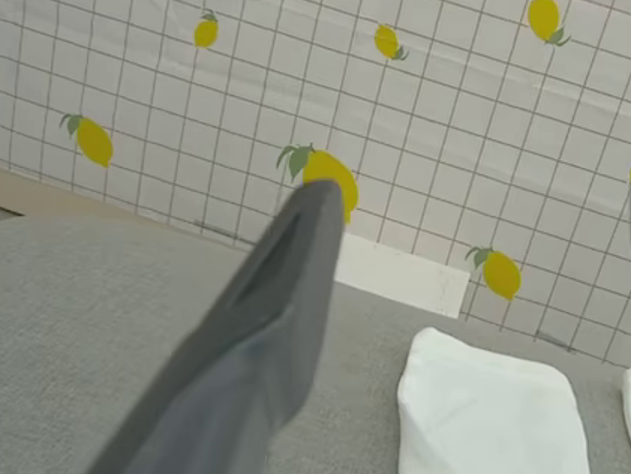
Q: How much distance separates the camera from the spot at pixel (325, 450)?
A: 34.8 cm
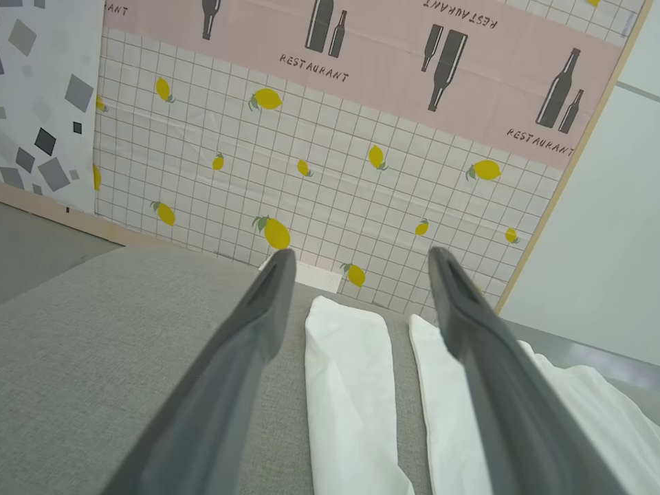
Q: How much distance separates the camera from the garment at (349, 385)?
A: 31.2 cm
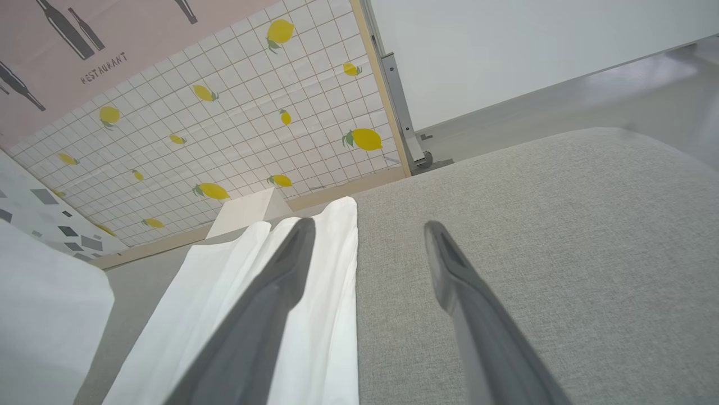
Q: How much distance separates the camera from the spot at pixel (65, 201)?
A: 97.3 cm
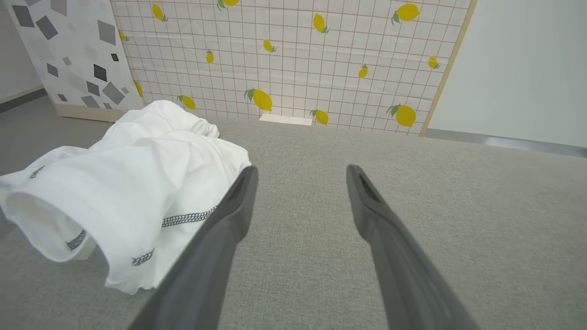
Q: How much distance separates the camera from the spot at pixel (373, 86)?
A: 82.8 cm
